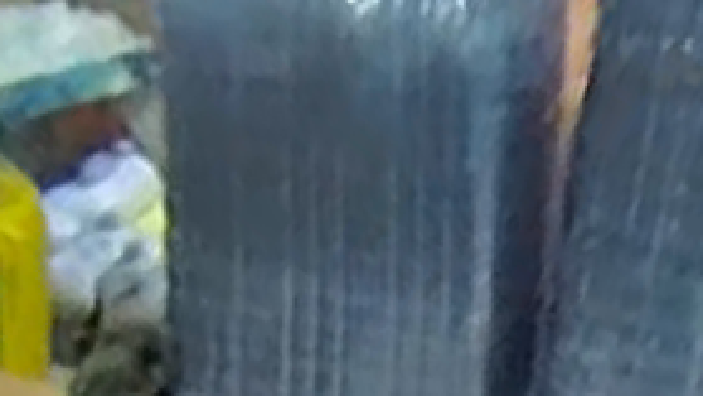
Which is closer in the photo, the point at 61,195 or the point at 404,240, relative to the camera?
the point at 404,240

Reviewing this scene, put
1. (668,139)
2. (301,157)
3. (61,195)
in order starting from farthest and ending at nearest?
(61,195)
(301,157)
(668,139)

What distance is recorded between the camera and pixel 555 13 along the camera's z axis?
0.945 meters

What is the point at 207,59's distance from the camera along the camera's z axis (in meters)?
0.920

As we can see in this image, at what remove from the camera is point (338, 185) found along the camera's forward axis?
921 mm

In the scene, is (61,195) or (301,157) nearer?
(301,157)

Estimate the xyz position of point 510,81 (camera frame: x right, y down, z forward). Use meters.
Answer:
(0.079, -0.058, 0.855)

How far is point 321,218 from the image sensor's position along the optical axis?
36.42 inches

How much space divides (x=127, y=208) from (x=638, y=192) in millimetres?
548

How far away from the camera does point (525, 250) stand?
0.911 m

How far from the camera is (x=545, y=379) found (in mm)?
931

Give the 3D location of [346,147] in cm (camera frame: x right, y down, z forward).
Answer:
(-0.3, -2.7, 91.4)

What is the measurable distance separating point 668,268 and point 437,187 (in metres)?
0.127

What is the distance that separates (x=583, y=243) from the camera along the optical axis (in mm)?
897

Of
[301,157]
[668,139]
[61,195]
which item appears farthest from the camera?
[61,195]

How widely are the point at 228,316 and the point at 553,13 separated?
250 millimetres

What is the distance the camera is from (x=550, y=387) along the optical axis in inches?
36.60

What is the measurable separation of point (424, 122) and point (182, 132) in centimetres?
14.3

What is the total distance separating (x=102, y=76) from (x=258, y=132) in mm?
402

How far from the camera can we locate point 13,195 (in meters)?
1.029

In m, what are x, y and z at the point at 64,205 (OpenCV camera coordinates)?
(-0.220, 0.006, 1.315)

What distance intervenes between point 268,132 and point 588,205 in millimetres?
176

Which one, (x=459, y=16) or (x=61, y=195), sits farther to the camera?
(x=61, y=195)
